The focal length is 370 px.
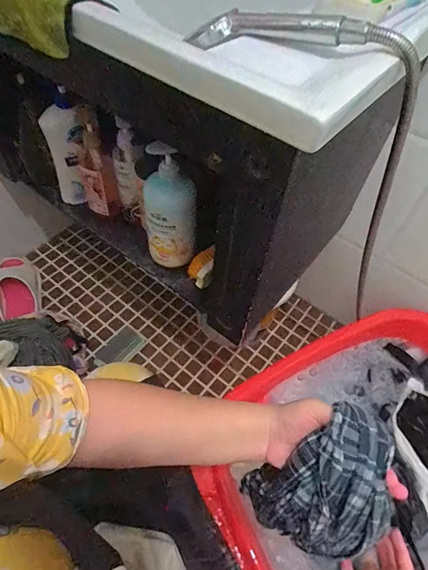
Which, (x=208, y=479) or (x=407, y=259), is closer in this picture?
(x=208, y=479)

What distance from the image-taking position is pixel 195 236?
0.700 m

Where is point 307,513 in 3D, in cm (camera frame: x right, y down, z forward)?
(9.4, 22.9, 36.9)

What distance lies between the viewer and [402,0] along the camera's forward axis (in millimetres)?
485

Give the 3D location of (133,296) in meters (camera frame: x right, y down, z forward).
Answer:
(-0.253, 0.036, 1.165)

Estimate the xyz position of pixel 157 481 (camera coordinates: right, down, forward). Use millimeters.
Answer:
(-82, 287, 540)

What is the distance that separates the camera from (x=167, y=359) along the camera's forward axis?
104.5 cm

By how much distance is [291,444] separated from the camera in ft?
1.251

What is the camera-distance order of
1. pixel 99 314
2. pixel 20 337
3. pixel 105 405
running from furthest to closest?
1. pixel 99 314
2. pixel 20 337
3. pixel 105 405

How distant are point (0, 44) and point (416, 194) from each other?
0.789 meters

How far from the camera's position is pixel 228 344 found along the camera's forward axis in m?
1.072

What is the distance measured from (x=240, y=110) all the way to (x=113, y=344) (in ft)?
2.828

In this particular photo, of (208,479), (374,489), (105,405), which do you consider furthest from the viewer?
(208,479)

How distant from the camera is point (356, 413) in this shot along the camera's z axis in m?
0.354

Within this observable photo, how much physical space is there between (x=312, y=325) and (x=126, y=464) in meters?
0.874

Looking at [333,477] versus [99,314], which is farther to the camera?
[99,314]

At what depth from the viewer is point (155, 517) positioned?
1.660ft

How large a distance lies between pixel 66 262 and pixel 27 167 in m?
0.409

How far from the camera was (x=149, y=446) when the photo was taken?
389mm

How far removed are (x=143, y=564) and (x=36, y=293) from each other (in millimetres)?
872

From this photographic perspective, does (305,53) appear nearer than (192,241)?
Yes

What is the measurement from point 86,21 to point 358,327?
77.3cm

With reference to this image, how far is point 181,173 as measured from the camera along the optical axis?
630mm
